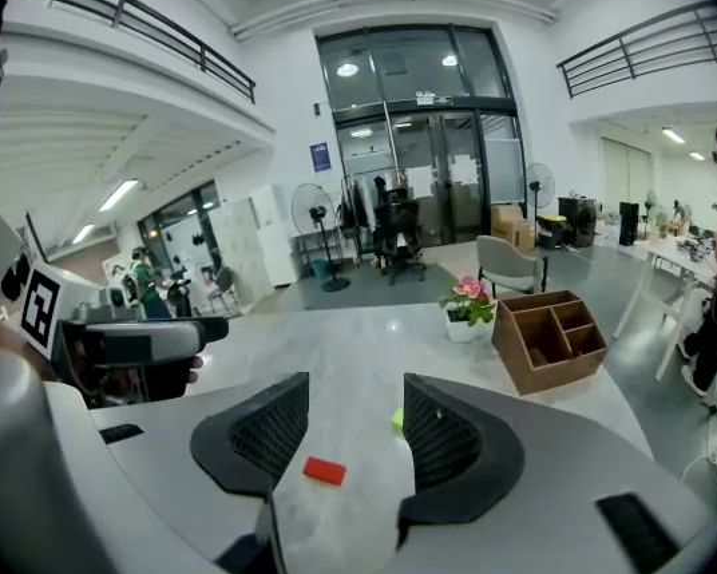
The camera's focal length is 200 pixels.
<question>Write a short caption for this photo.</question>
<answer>Gripper over a table in a bright workspace</answer>
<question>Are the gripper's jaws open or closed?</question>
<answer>Open, with a gap between them</answer>
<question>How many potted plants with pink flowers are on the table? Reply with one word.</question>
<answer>One</answer>
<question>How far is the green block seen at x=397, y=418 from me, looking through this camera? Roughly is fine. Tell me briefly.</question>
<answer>About 0.3 m from the camera.</answer>
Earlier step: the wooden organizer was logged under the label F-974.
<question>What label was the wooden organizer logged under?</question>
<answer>The wooden organizer was logged under the label F-974.</answer>
